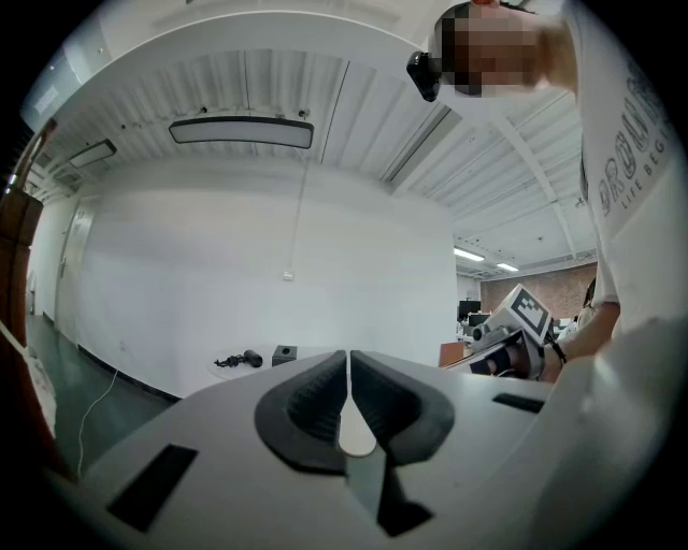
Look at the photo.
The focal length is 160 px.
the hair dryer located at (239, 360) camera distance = 2.3 feet
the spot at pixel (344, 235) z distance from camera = 4.8 feet
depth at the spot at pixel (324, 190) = 4.8 feet
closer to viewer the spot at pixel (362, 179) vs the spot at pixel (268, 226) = the spot at pixel (268, 226)
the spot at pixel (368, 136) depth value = 3.9 feet
